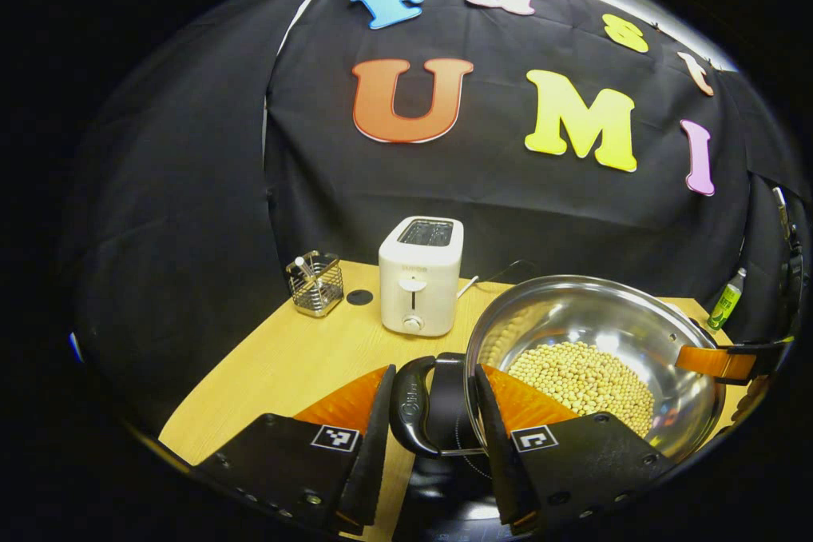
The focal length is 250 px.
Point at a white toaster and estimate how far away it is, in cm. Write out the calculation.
Location: (422, 247)
Edges: (379, 271), (457, 279)
Apparent span = sqrt((457 - 379)^2 + (279 - 271)^2) = 78 px
Actual span ≈ 11.3 cm
Distance = focal length * actual span / apparent span = 250 * 11.3 / 78 = 36.2 cm
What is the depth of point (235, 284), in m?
0.546
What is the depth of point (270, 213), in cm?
63.0
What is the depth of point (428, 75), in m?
0.499
